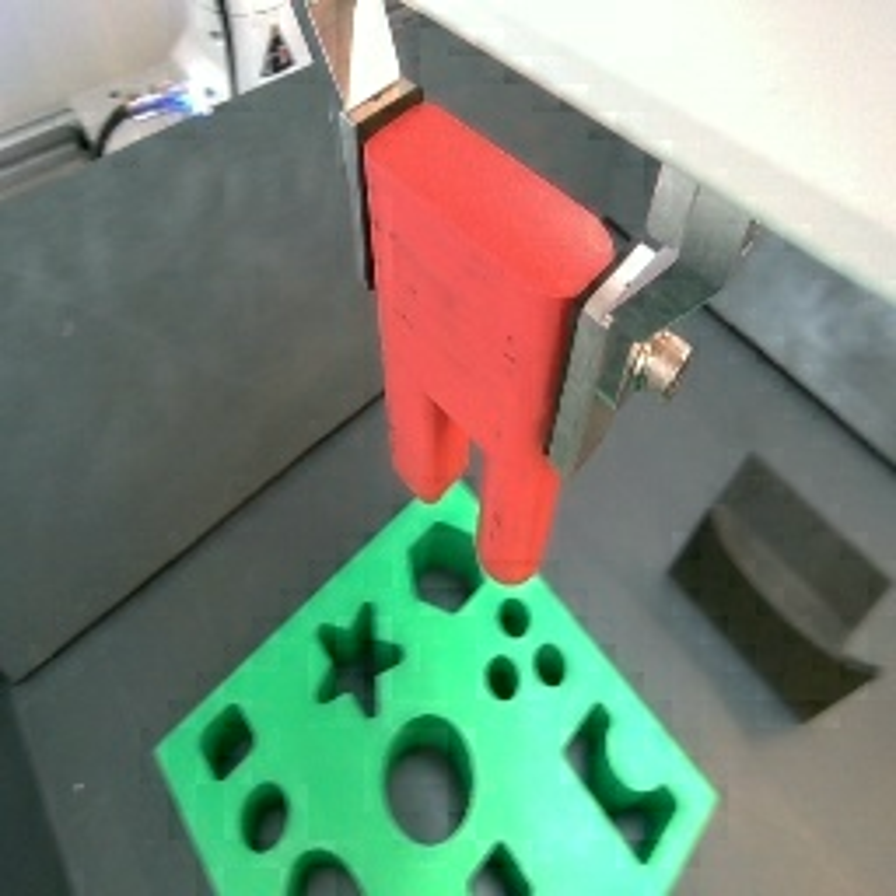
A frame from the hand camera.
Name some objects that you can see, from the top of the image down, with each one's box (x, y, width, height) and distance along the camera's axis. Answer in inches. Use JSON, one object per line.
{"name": "black curved block", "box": [672, 458, 217, 260], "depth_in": 17.2}
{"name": "green shape sorting board", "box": [158, 486, 560, 410], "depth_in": 12.3}

